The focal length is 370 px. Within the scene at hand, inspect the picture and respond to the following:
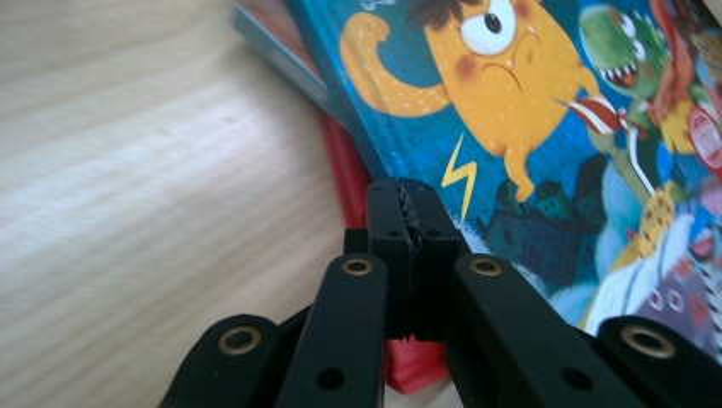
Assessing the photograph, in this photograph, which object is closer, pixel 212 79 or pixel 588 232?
pixel 212 79

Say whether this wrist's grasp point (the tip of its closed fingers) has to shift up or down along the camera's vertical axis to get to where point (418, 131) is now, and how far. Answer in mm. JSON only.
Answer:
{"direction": "up", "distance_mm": 24}

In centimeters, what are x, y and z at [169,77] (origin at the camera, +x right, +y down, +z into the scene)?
(-5.9, -3.9, 11.4)

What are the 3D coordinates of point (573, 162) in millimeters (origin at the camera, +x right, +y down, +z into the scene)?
(89, -18, 155)

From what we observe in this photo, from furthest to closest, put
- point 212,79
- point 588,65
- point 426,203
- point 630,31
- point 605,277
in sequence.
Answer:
point 630,31, point 588,65, point 605,277, point 212,79, point 426,203

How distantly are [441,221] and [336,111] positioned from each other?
0.181ft

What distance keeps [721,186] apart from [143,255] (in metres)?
0.28

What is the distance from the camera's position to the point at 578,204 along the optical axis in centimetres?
14.9

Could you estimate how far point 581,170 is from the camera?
156 mm

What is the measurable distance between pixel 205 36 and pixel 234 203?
0.06 metres

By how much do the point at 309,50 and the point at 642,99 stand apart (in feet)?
0.58

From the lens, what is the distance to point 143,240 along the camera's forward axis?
0.10 m

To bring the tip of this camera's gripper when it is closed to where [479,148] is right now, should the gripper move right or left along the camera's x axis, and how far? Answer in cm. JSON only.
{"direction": "right", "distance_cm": 3.3}

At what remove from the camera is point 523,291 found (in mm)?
66

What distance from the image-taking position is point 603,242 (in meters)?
0.15

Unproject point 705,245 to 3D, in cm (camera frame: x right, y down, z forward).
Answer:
(17.5, 2.1, 18.7)

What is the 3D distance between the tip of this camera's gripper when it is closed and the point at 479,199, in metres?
0.03

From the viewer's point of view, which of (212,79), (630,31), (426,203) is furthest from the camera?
(630,31)

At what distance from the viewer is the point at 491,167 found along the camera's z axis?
13.4cm

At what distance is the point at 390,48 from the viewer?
0.416 feet

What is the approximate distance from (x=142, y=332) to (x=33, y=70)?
77 millimetres

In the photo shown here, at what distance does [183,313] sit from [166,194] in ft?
0.11

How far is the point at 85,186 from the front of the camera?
0.10 m

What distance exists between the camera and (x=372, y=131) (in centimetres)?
11.0

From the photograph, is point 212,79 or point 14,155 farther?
point 212,79

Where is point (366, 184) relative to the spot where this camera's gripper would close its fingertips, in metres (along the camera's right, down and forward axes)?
(-0.008, -0.008, 0.011)

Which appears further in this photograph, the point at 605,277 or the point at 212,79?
the point at 605,277
